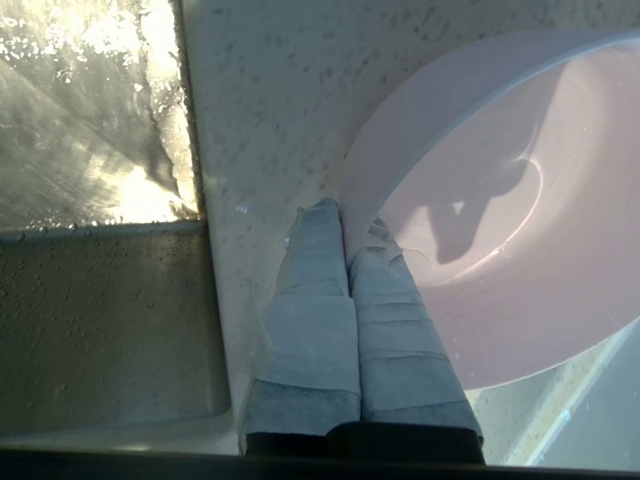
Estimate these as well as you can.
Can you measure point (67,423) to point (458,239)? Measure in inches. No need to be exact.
About 10 in.

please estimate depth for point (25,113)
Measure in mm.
About 339 mm.

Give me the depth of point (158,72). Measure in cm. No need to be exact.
About 34 cm.

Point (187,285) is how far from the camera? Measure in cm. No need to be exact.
About 36 cm.

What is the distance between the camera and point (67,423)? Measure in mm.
About 267 mm.

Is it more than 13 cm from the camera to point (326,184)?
Yep.

